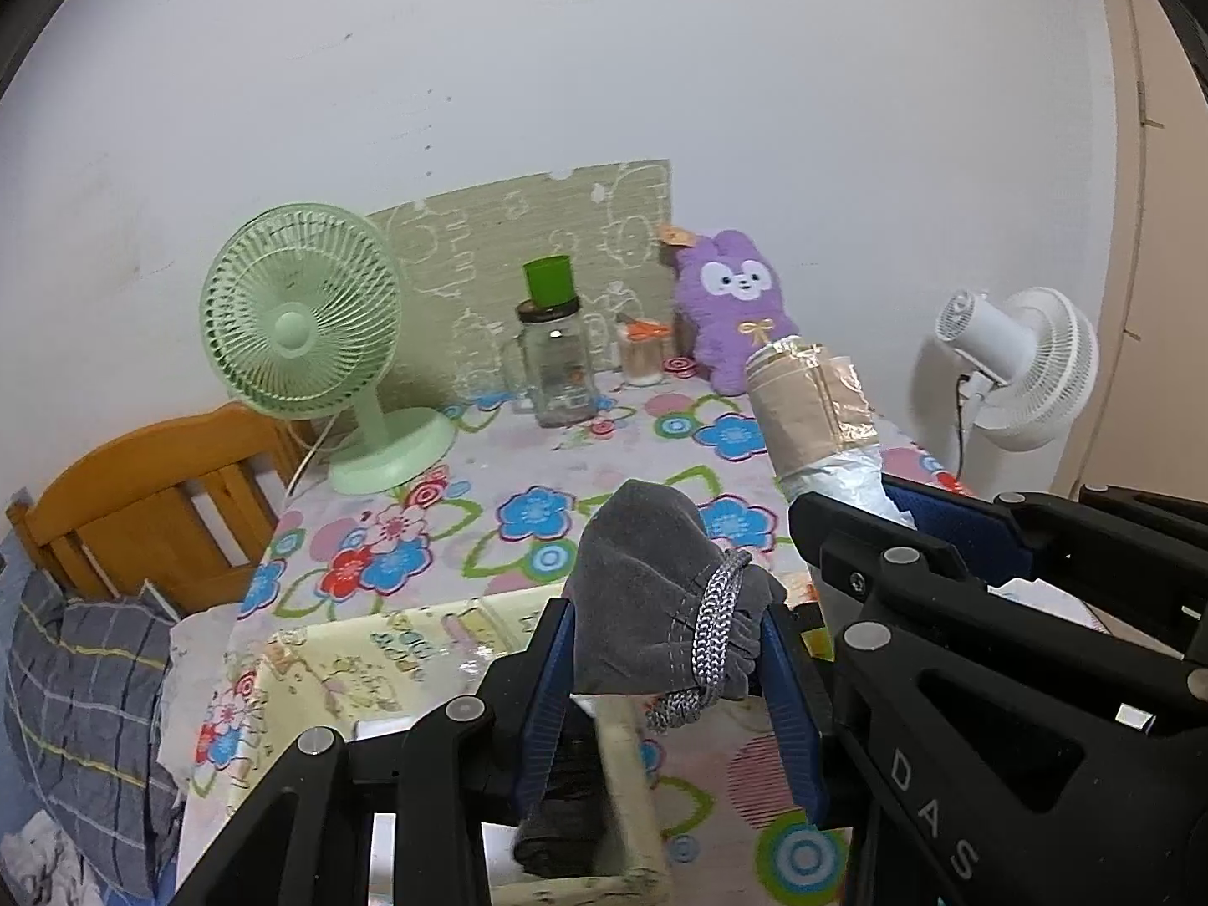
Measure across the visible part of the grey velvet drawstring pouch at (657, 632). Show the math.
Physical size: about 4.5 cm
Endpoints: (633, 694), (701, 520)
Size in pixels = sqrt((701 - 633)^2 + (694 - 520)^2) = 187 px
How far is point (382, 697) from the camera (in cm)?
25.2
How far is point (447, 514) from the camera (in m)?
0.463
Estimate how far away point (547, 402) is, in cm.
55.9
